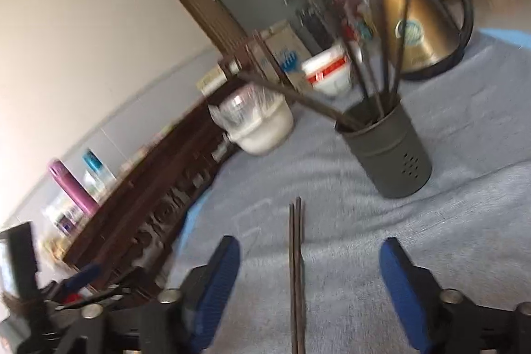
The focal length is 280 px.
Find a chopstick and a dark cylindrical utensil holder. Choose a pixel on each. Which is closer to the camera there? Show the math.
Chopstick: pixel (291, 91), depth: about 31.0 cm
Dark cylindrical utensil holder: pixel (390, 151), depth: about 27.4 cm
Depths: 27.4 < 31.0
Closer: dark cylindrical utensil holder
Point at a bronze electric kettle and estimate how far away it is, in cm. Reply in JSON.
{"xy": [436, 41], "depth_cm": 43.8}
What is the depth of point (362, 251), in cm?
27.6
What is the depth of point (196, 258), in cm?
48.3
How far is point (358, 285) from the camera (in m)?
0.248
